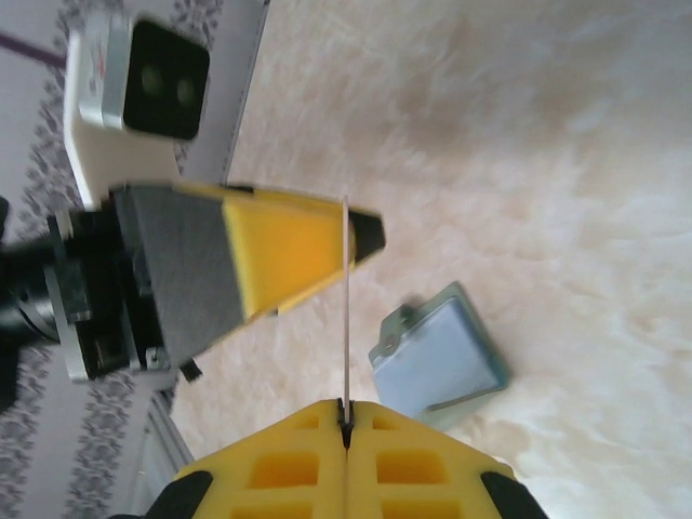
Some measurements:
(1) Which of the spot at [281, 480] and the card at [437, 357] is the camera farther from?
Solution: the card at [437, 357]
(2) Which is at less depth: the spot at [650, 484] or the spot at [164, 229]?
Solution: the spot at [164, 229]
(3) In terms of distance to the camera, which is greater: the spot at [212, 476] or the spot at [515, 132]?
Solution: the spot at [515, 132]
